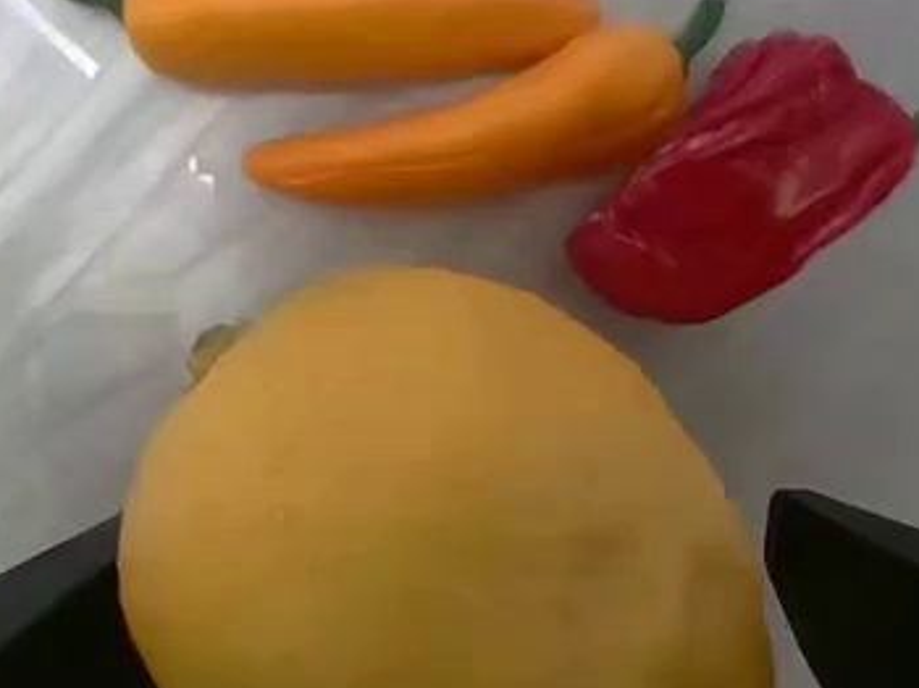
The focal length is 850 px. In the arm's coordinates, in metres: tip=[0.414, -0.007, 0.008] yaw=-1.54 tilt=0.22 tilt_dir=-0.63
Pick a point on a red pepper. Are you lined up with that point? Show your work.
Red pepper: pixel (744, 174)
Going straight down, the gripper lands at: (474, 540)
Gap right in the image ≈ 0.025 m
Gap up in the image ≈ 0.044 m
Image right, in the arm's axes = (cos(yaw), sin(yaw)) = (cos(-1.54), sin(-1.54)) = (0.031, -1.000)
Image up, in the arm's axes = (-sin(yaw), cos(yaw)) = (1.000, 0.031)
Move = gap right × image right + gap up × image up = 0.025 × (0.031, -1.000) + 0.044 × (1.000, 0.031) = (0.045, -0.024) m
Target = tip + move = (0.414, -0.007) + (0.045, -0.024) = (0.459, -0.031) m
Length of the move = √(0.045² + (-0.024)²) = 0.051 m
Lined up (within 0.02 m)? 0.051 ≥ 0.02, so no
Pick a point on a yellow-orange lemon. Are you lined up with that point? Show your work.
Yellow-orange lemon: pixel (439, 565)
Going straight down, the gripper lands at: (474, 540)
Gap right in the image ≈ -0.012 m
Gap up in the image ≈ 0.012 m, ignoring height (the point only appears below the landing spot because of the viewpoint)
Image right, in the arm's axes = (cos(yaw), sin(yaw)) = (cos(-1.54), sin(-1.54)) = (0.031, -1.000)
Image up, in the arm's axes = (-sin(yaw), cos(yaw)) = (1.000, 0.031)
Move = gap right × image right + gap up × image up = -0.012 × (0.031, -1.000) + 0.012 × (1.000, 0.031) = (0.012, 0.012) m
Target = tip + move = (0.414, -0.007) + (0.012, 0.012) = (0.426, 0.005) m
Length of the move = √(0.012² + 0.012²) = 0.017 m
Lined up (within 0.02 m)? 0.017 < 0.02, so yes
